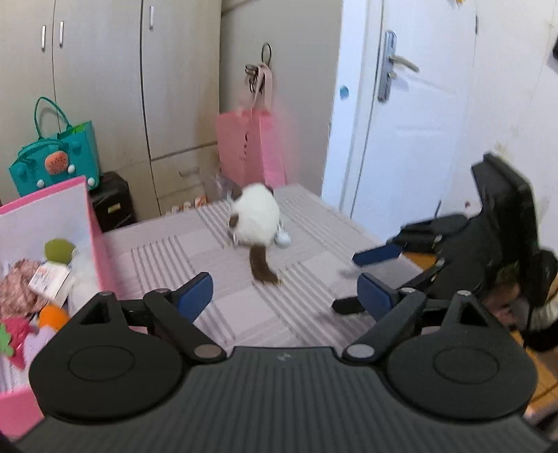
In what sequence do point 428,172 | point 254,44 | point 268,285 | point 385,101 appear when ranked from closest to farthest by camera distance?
point 268,285, point 385,101, point 254,44, point 428,172

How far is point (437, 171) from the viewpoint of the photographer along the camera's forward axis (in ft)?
3.632

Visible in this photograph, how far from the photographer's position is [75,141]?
0.581 metres

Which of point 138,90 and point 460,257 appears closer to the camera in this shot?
point 460,257

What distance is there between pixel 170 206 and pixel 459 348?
48.75 inches

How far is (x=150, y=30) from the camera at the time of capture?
0.704 meters

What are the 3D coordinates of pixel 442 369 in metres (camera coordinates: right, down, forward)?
(0.039, 0.037, 0.046)

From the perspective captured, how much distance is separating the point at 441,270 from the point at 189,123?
109.5 centimetres

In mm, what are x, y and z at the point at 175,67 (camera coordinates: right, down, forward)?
(-424, -592, 857)

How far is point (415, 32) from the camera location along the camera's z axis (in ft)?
2.014

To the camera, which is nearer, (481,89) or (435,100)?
(435,100)

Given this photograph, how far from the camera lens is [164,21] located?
28.19 inches

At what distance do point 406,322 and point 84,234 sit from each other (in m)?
0.407

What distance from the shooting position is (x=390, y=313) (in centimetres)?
7.9

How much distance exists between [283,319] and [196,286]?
0.569ft

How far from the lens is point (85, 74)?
2.046 ft

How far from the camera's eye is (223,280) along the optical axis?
0.309 m

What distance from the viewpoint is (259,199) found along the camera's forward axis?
344 millimetres

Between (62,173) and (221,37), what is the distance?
866mm

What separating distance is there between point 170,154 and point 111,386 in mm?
1135

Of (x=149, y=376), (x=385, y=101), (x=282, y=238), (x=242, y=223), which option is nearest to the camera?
(x=149, y=376)

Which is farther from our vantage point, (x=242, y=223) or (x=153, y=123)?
(x=153, y=123)

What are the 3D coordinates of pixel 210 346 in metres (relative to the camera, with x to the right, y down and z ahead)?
(-0.020, 0.036, 0.064)
